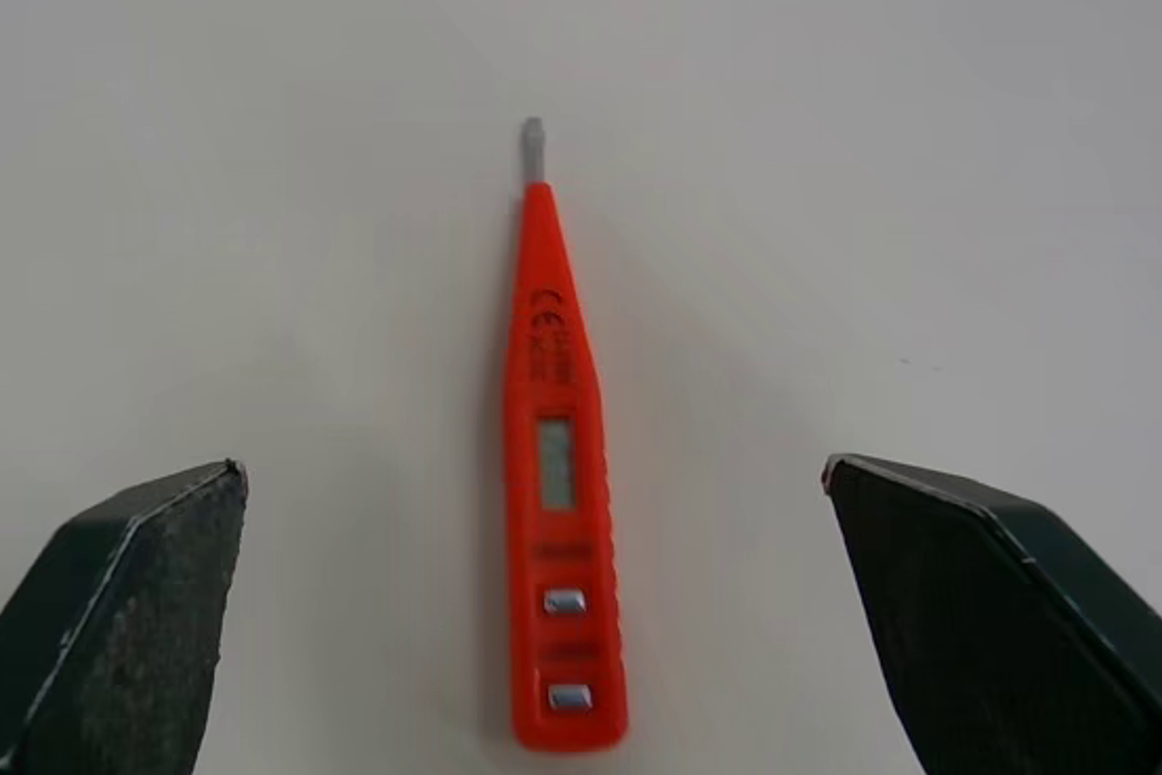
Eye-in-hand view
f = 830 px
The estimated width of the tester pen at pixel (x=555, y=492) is 16 mm.
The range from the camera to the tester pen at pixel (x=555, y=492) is 135 mm.
